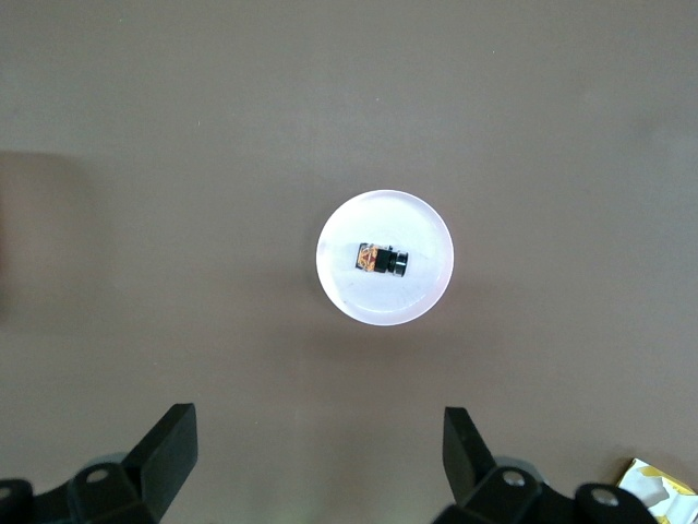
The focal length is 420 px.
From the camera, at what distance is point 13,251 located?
59.7 centimetres

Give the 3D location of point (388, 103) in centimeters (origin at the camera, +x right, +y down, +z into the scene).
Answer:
(4.9, -21.1, 55.2)

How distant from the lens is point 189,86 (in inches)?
21.85

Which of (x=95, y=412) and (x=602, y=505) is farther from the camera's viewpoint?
(x=95, y=412)

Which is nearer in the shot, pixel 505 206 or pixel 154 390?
pixel 505 206

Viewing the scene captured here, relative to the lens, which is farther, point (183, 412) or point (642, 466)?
point (642, 466)

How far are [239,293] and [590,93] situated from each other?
0.542 metres

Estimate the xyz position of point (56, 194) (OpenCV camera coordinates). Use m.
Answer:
(-0.412, -0.096, 0.582)

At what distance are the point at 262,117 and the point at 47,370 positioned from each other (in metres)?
0.492

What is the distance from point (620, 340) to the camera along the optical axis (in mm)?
597

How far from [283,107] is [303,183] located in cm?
10.3

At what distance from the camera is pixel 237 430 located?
63.2 centimetres

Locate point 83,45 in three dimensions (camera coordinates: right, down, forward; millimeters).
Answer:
(-353, -287, 550)

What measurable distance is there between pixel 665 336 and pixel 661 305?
4.8 cm

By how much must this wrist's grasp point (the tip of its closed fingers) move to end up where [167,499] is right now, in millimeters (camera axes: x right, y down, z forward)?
(-45, 12, -37)

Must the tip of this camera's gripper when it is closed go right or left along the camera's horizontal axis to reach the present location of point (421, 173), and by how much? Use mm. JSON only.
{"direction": "right", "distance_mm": 104}

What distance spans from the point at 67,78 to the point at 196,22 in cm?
19.1

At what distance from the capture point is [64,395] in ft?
2.067

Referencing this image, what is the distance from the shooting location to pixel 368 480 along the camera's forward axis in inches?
25.23

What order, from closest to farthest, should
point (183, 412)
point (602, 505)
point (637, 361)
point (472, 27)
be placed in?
point (602, 505), point (183, 412), point (472, 27), point (637, 361)

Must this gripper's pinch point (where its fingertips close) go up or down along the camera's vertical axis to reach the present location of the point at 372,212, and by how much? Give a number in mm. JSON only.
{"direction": "up", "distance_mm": 130}

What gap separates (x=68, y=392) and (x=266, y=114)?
507 millimetres

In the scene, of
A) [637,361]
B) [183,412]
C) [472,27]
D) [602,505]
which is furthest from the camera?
[637,361]

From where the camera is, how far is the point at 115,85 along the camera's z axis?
0.557m

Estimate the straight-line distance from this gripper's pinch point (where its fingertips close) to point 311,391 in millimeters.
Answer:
476

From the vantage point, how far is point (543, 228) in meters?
0.575

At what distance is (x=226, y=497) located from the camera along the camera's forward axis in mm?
651
